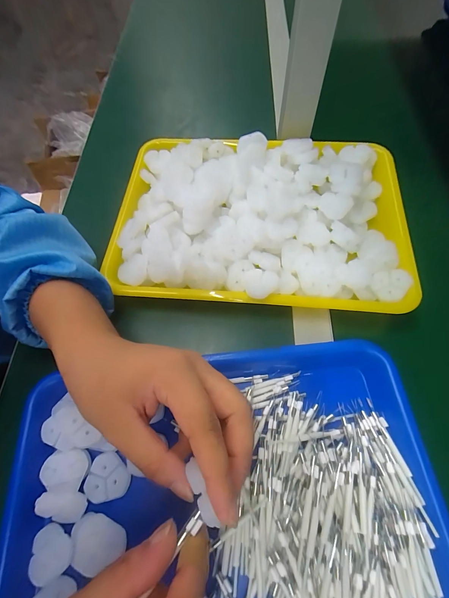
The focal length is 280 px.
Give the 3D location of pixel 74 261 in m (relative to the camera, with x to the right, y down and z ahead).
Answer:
(-0.131, -0.033, 0.251)

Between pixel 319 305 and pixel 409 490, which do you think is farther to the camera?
pixel 319 305

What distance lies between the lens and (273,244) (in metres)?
0.32

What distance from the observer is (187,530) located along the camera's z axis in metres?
0.15

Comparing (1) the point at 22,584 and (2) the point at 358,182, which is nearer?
(1) the point at 22,584

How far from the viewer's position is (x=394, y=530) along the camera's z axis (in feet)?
0.63

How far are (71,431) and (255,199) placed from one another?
0.959 feet

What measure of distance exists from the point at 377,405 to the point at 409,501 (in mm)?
75

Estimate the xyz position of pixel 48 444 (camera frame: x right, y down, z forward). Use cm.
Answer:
(-15.3, 12.7, 23.7)

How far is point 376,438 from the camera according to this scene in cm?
23.7

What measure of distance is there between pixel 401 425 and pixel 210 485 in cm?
18.8

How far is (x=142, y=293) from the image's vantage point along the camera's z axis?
0.30 m

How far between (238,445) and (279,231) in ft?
0.74

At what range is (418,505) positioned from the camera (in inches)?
8.02

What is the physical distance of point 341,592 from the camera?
0.17 m

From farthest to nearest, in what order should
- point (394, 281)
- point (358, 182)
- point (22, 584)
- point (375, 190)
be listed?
point (375, 190) → point (358, 182) → point (394, 281) → point (22, 584)

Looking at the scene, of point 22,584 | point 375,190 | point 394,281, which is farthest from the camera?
point 375,190

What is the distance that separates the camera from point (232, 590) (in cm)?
19.3

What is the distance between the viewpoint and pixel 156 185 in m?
0.37

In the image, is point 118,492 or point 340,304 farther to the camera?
point 340,304

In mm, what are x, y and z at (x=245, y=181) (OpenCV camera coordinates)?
(24, -135, 340)

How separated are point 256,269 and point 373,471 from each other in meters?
0.20

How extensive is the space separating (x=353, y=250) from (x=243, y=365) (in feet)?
0.59
